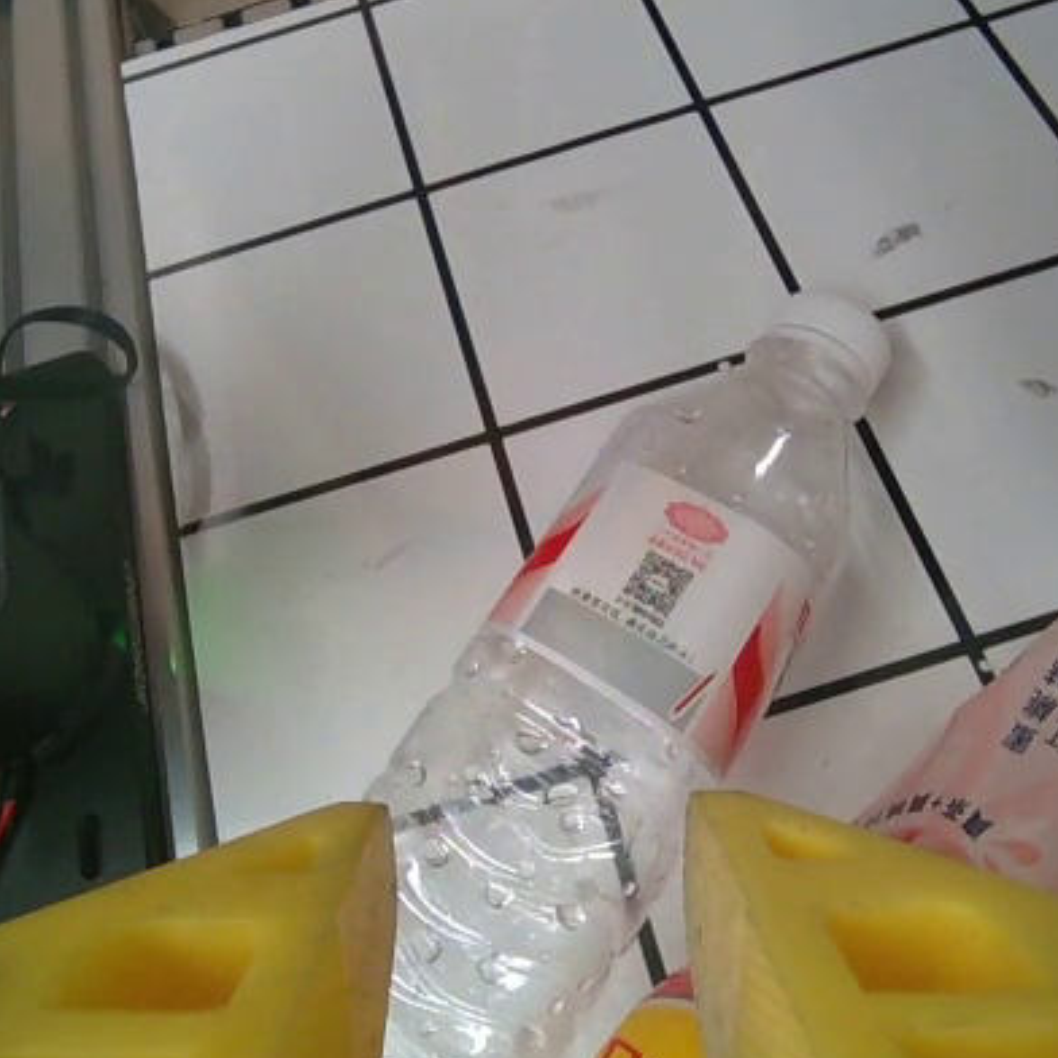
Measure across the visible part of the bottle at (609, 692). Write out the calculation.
True size: about 5.8 cm
Endpoints: (489, 618), (728, 766)
Apparent size = sqrt((728 - 489)^2 + (766 - 618)^2) = 281 px
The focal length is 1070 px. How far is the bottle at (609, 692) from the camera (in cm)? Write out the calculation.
Distance from the camera = focal length * true size / apparent size = 1070 * 5.8 / 281 = 22.1 cm
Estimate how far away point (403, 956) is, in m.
0.21
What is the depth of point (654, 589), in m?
0.22
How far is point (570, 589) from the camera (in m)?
0.22
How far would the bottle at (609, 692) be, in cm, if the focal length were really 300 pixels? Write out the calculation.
Distance from the camera = focal length * true size / apparent size = 300 * 5.8 / 281 = 6.2 cm
